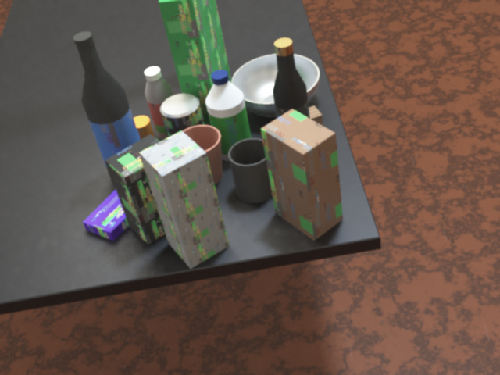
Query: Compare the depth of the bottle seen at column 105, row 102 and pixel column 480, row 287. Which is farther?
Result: pixel column 480, row 287
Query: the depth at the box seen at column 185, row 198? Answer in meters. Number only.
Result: 1.05
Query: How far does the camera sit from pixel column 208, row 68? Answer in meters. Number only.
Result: 1.29
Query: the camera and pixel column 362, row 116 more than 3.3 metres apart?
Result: no
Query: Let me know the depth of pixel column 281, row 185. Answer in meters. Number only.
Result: 1.12
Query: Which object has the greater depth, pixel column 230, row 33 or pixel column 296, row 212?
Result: pixel column 230, row 33
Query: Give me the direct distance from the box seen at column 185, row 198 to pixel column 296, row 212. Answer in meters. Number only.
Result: 0.19
